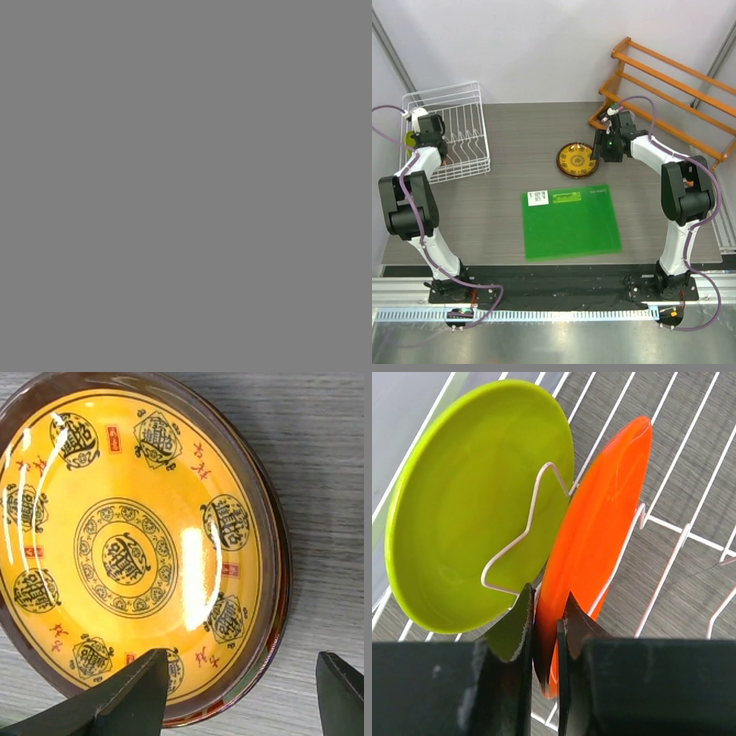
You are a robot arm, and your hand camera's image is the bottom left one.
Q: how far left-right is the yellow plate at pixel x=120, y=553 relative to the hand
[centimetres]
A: 5.4 left
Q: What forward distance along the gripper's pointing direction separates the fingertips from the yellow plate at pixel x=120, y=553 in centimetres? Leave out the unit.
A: 5.9
